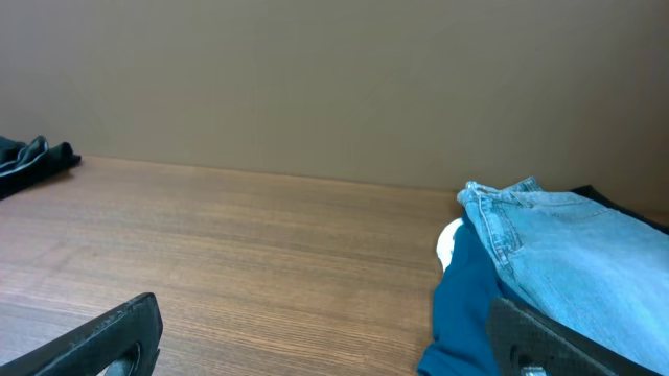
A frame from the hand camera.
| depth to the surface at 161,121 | 0.649 metres |
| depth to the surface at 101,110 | 0.661 metres |
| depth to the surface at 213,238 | 0.455 metres |
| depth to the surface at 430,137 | 0.575 metres |
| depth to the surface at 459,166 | 0.590 metres |
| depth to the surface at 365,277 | 0.393 metres |
